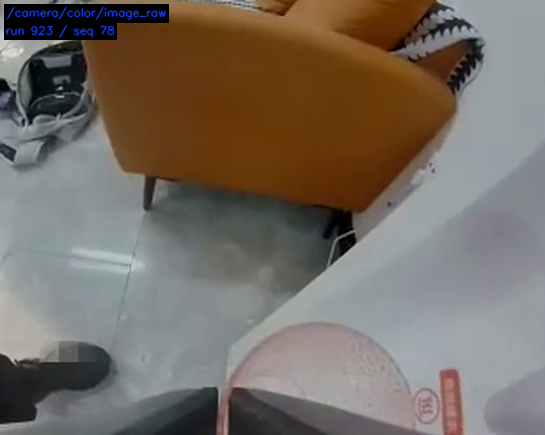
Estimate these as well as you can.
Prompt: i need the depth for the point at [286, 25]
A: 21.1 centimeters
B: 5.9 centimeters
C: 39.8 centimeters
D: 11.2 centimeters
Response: C

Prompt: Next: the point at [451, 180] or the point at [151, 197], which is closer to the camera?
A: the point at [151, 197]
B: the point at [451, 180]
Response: B

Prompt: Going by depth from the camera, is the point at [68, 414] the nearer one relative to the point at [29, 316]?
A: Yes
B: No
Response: A

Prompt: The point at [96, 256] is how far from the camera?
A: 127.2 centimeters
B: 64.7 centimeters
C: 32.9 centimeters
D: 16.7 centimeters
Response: B

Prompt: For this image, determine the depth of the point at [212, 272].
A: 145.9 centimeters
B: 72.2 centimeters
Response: B

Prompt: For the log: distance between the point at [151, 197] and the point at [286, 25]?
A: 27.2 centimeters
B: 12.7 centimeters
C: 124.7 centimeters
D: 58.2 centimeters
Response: D

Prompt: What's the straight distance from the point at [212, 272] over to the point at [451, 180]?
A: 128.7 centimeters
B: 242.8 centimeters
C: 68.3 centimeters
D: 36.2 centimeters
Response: C

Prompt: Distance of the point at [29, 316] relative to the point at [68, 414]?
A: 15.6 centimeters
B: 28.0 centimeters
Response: B

